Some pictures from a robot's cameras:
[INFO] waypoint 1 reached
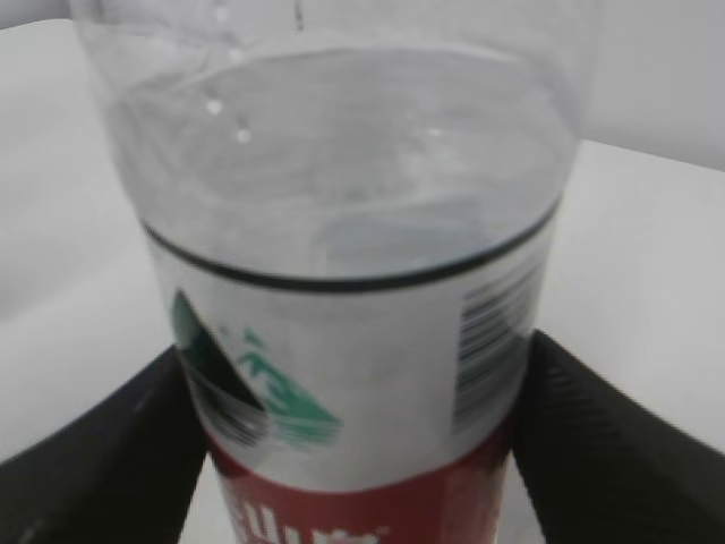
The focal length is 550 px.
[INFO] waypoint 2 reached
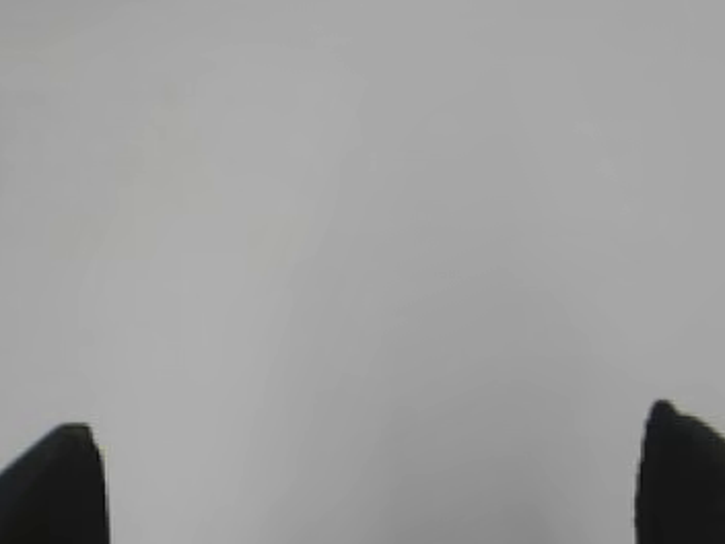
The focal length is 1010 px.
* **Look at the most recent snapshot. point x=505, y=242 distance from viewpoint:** 40.2 centimeters
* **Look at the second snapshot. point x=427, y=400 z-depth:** 35.9 centimeters
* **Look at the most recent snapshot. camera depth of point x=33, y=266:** 38.2 centimeters
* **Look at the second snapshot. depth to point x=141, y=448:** 34.3 centimeters
